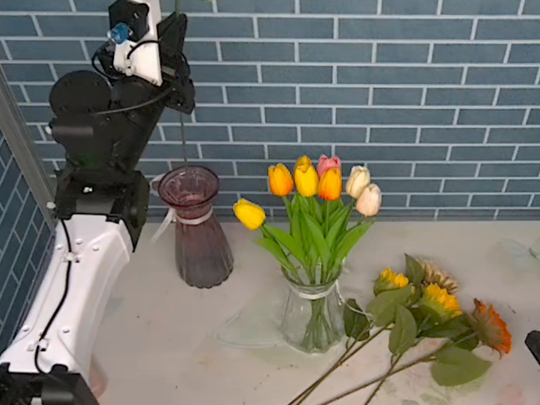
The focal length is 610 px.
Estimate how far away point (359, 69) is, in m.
1.01
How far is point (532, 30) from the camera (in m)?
0.96
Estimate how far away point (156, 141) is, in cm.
112.0
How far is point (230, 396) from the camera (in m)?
0.99
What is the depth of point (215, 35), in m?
0.96
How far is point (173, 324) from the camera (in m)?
1.09
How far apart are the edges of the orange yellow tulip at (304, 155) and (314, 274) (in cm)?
18.2
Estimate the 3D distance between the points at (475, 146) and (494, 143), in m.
0.04
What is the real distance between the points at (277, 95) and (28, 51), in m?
0.41
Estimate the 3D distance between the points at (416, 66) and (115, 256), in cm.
62.1
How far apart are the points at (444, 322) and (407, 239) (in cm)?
23.9
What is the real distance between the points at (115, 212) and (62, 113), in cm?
10.3
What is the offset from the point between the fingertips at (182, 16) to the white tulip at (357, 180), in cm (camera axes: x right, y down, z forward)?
21.1, 16.8, 15.2
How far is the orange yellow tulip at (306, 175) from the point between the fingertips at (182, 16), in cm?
25.9
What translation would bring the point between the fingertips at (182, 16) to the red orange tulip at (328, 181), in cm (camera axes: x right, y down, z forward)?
17.0, 17.4, 12.9
